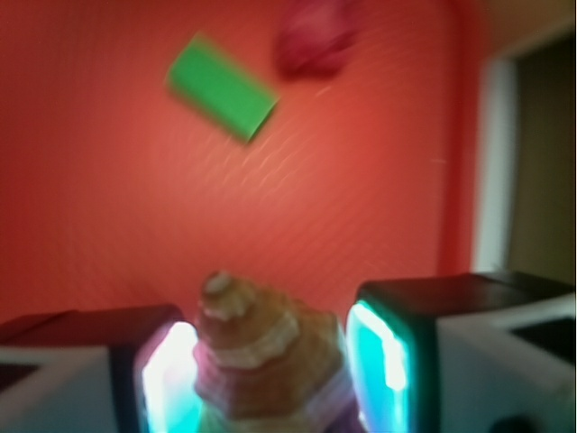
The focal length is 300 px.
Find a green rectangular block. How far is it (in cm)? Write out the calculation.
Pixel: (203, 76)
Endpoints: (179, 56), (265, 119)
Apparent size = sqrt((265 - 179)^2 + (119 - 56)^2) = 107 px
True size: about 6.0 cm
Depth = focal length * true size / apparent size = 300 * 6.0 / 107 = 16.8 cm
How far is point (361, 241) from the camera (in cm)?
19.9
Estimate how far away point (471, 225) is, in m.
0.193
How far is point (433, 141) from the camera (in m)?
0.199
